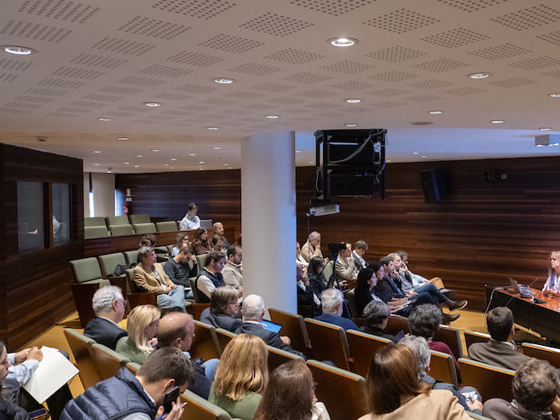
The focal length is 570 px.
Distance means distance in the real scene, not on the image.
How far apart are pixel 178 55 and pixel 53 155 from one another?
8.25m

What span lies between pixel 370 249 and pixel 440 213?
1.90m

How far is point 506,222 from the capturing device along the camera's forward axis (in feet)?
35.4

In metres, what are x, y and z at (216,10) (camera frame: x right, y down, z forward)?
(-0.25, -0.82, 2.48)

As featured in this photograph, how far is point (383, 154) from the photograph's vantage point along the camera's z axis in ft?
23.5

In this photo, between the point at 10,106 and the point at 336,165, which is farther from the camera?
the point at 336,165

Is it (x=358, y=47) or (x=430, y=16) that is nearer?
(x=430, y=16)

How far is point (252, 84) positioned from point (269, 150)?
9.60ft

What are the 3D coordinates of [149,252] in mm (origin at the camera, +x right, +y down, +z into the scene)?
(-1904, 646, 8755)

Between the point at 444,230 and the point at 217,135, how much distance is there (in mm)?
6296

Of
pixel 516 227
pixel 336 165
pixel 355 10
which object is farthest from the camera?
pixel 516 227

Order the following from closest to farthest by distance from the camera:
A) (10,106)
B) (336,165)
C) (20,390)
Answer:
(20,390) < (10,106) < (336,165)

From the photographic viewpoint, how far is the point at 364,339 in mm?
4622

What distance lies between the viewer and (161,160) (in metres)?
13.6

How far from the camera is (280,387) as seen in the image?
268cm

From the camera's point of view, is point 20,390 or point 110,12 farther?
point 20,390

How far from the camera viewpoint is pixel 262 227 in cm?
682

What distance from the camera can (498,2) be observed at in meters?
2.25

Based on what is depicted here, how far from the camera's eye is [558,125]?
6.18 metres

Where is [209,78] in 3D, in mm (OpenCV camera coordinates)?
(-443, -838, 3851)

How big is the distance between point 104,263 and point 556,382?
8752mm

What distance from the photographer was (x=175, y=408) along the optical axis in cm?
290

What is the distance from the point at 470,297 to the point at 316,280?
4.46 metres
